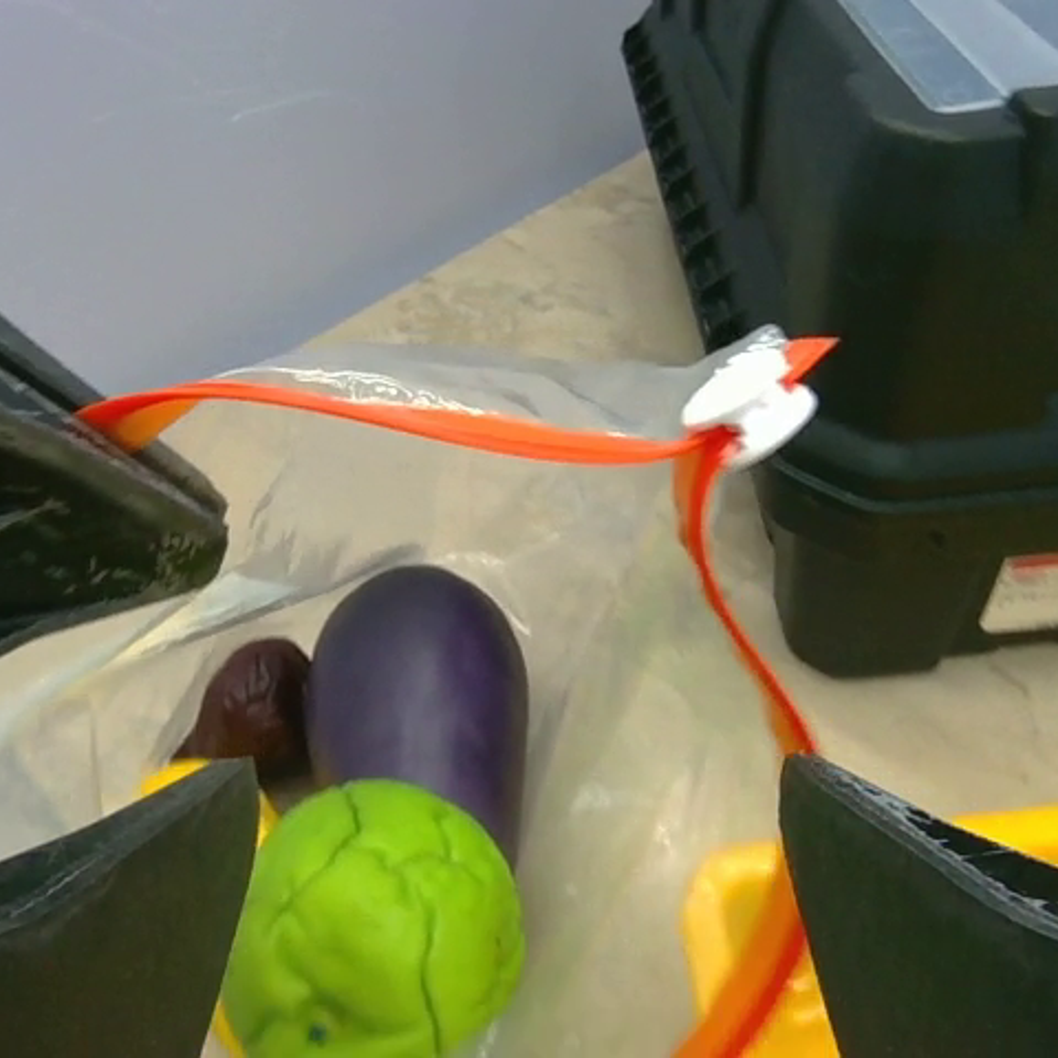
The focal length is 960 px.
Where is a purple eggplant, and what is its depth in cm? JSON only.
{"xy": [417, 704], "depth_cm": 28.6}
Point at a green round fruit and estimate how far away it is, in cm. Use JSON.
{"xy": [378, 946], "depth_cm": 18.7}
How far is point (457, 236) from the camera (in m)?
0.628
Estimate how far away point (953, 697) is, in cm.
35.1
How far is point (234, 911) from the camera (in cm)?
13.1
